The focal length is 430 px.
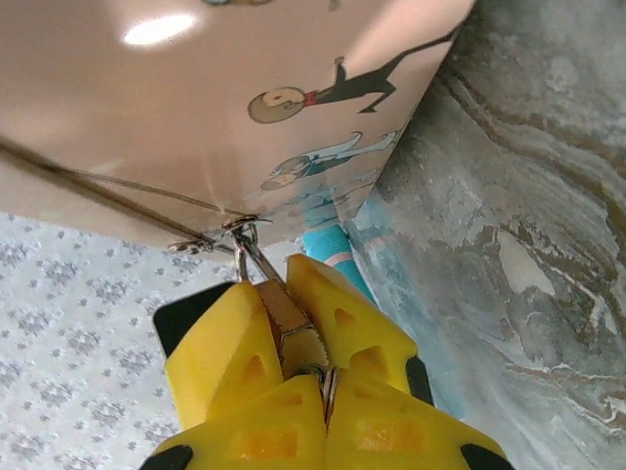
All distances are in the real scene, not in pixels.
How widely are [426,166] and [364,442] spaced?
0.100 metres

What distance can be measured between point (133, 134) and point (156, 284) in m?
0.661

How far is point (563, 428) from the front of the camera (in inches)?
4.73

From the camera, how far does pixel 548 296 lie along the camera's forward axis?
0.100 m

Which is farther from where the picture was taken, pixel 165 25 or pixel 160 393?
pixel 160 393

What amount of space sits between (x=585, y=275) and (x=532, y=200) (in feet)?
0.061

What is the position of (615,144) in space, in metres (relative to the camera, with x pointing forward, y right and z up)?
(0.063, 0.045, 0.014)

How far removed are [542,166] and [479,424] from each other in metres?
0.177

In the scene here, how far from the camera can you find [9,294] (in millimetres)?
687

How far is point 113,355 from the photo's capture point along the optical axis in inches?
26.48

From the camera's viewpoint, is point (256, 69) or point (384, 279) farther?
point (384, 279)

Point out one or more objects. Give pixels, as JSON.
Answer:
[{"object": "key", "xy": [264, 268]}]

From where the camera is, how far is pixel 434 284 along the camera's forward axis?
0.195m

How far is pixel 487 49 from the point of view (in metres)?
0.085

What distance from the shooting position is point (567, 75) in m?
0.067

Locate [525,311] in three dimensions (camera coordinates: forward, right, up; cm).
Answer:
(11.5, 5.7, -2.1)

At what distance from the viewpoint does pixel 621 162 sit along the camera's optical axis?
6.4 cm
